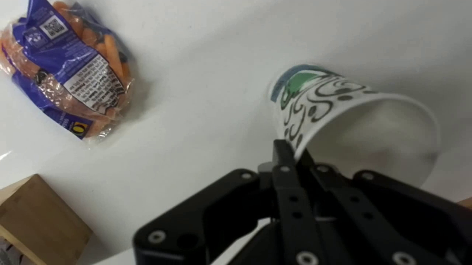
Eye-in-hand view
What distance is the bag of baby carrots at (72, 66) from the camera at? 20 cm
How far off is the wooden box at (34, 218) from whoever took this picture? 25 cm
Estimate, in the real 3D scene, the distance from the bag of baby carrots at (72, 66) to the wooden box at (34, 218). 16 cm
